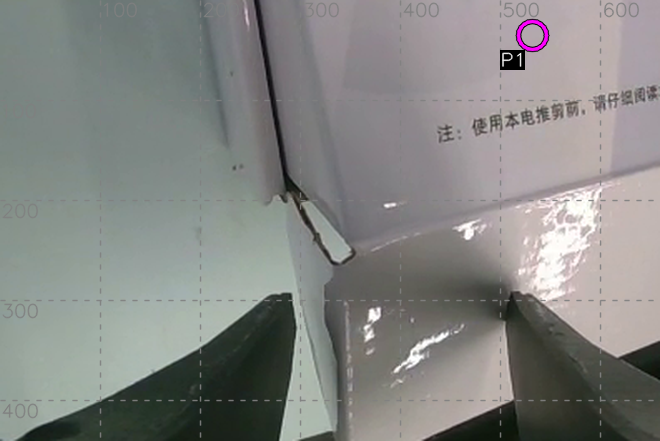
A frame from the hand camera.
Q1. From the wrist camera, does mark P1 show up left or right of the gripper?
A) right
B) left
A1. A)

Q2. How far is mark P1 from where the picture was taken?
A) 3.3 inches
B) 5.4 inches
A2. B)

